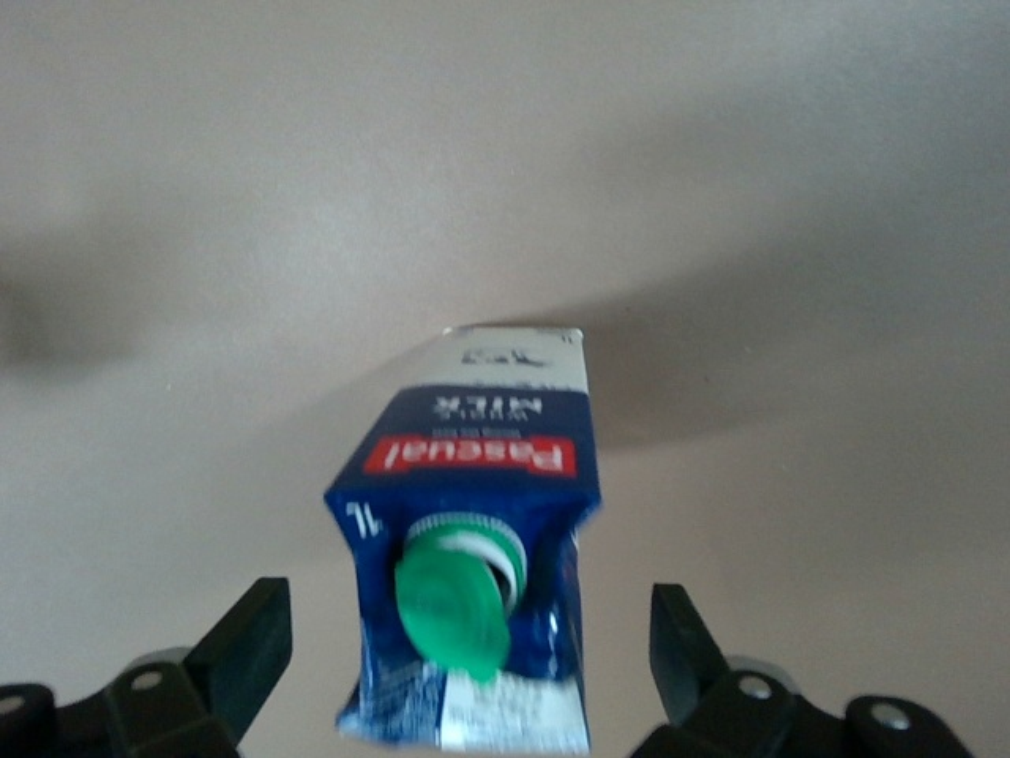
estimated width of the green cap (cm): 2.8
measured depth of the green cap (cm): 13.8
